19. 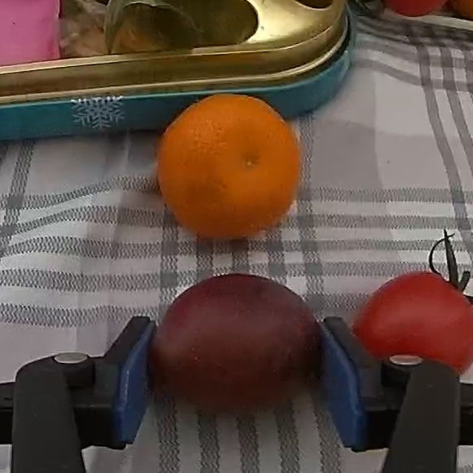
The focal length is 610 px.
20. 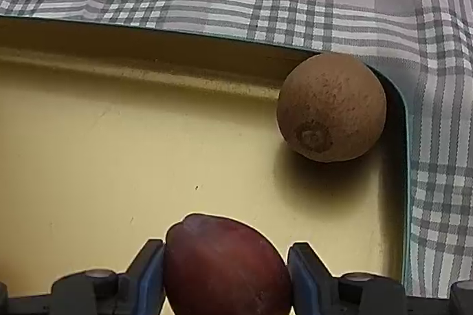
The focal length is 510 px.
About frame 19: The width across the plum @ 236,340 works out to 38 mm.
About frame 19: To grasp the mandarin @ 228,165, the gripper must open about 42 mm.
